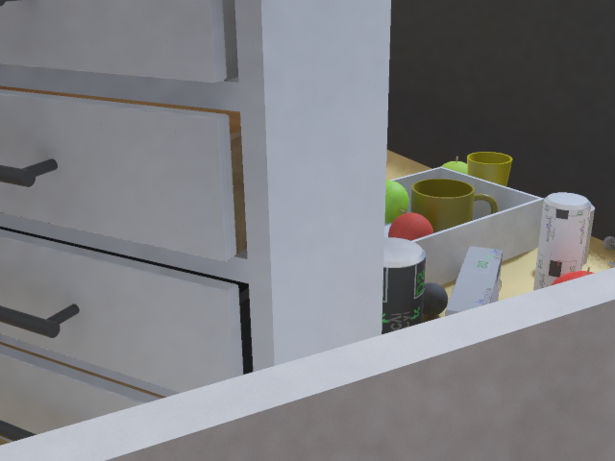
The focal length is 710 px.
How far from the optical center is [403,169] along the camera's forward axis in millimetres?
1406

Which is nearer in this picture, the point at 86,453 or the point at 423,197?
the point at 86,453

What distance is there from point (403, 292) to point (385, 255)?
4.2cm

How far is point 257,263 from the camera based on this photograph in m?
0.441

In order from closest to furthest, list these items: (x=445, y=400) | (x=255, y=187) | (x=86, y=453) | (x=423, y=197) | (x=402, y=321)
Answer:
(x=86, y=453) < (x=445, y=400) < (x=255, y=187) < (x=402, y=321) < (x=423, y=197)

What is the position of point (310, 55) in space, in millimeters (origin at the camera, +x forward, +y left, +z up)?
(437, -2, 107)

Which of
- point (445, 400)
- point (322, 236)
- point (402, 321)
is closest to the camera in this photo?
point (445, 400)

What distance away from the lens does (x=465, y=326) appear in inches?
9.98

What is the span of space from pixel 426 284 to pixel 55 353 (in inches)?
17.39

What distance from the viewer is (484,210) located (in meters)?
1.105

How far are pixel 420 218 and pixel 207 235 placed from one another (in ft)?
1.924

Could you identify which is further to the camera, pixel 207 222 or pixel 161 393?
pixel 161 393

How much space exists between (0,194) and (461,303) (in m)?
0.420

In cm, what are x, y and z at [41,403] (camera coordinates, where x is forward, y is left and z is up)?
(58.3, 21.7, -14.2)

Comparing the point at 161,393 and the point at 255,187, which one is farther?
the point at 161,393

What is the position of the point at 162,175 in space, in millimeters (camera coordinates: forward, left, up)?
(437, 88, 34)

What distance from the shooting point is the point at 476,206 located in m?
1.117

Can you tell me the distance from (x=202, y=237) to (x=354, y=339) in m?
0.196

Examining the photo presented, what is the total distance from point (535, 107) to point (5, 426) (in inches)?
49.09

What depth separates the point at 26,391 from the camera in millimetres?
587

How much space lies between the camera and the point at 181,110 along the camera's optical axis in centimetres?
42.3

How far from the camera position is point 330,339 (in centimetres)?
53.8

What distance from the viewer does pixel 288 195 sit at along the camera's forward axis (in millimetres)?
442
